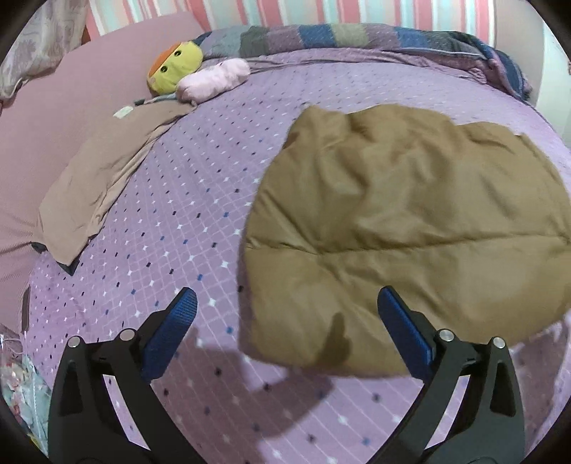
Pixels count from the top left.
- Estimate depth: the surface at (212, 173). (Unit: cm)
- About 30.3 centimeters from the camera.
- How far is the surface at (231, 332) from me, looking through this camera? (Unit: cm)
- 15.8 centimeters, roughly.
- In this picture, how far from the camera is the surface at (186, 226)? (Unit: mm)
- 241 millimeters.
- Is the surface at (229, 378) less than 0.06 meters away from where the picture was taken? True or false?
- false
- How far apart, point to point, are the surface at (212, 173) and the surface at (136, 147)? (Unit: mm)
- approx 353 millimeters
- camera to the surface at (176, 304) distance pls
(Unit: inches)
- Looks like 3.3 inches.
